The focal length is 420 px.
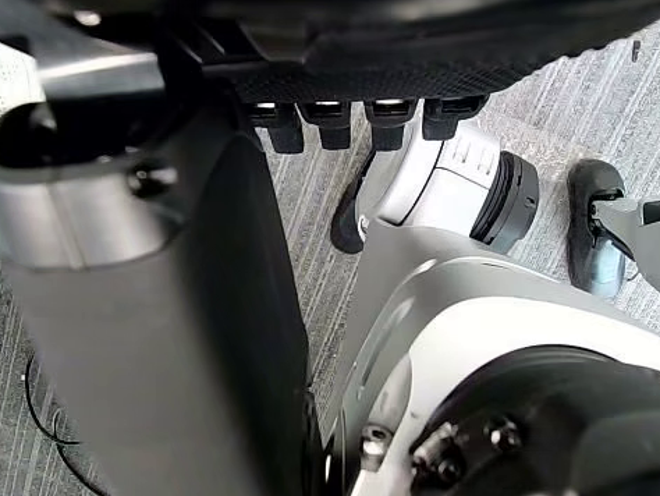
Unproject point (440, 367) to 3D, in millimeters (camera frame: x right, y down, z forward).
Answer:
(24, 26, 92)

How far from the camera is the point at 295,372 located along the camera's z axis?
0.277 ft

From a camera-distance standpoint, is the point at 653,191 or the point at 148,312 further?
the point at 653,191

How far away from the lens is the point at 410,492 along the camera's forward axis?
88mm

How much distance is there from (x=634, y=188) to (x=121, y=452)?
0.70 meters

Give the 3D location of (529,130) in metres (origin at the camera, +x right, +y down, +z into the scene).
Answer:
(0.281, -0.165, 0.575)

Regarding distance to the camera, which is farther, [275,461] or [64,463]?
[64,463]

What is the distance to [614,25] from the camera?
0.165 feet

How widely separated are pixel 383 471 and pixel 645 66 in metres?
0.67

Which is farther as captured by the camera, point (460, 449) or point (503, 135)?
point (503, 135)

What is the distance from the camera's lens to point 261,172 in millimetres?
73

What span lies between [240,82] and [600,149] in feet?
2.12

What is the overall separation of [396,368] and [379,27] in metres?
0.07

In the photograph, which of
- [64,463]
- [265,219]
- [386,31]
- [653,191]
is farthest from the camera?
[64,463]

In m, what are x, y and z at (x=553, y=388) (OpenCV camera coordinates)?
(0.040, 0.025, 0.075)

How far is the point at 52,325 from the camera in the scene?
5.2 cm

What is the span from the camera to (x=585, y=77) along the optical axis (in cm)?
55.0

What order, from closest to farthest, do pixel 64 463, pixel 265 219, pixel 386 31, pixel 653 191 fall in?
pixel 386 31, pixel 265 219, pixel 653 191, pixel 64 463

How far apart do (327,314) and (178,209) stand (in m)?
0.65

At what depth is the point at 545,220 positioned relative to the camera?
60.2cm

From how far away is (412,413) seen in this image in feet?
0.30

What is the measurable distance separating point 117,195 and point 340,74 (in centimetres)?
4.1

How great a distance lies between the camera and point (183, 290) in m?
0.05
